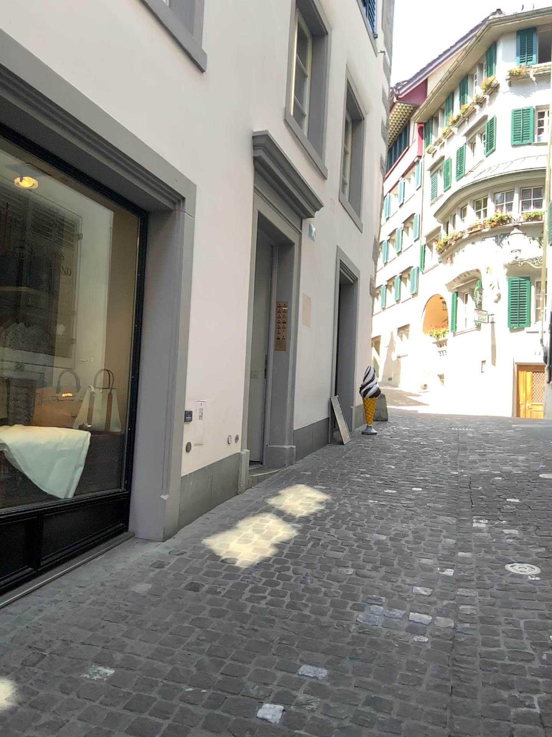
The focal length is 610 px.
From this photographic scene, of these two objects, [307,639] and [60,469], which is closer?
[307,639]

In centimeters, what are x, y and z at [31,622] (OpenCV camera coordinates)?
(-105, 110, 264)

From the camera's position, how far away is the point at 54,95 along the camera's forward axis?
2.76m

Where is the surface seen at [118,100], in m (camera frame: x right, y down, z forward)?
(-0.84, -1.40, 3.24)

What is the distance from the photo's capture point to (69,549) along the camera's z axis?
3.31m

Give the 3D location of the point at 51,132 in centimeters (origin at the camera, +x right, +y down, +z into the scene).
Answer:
(-106, -110, 290)

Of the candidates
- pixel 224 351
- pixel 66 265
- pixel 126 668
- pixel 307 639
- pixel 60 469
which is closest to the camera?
pixel 126 668

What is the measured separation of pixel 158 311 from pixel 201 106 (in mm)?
1458

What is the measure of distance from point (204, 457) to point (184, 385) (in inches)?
26.0

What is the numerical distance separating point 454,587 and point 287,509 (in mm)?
1576

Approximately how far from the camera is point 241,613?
9.10 feet

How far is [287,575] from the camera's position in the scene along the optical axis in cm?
323

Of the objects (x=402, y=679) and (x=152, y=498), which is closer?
(x=402, y=679)

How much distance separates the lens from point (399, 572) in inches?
131

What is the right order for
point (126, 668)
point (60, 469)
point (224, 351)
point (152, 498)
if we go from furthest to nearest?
point (224, 351) → point (152, 498) → point (60, 469) → point (126, 668)

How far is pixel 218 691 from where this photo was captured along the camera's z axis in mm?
2178

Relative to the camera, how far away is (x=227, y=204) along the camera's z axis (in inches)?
182

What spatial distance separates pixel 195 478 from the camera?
423 centimetres

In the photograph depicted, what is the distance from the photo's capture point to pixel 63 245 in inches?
169

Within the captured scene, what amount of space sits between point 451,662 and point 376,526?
1.69 metres

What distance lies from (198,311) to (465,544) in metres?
2.27

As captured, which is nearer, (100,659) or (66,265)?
(100,659)

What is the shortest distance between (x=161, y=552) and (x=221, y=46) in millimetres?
3539
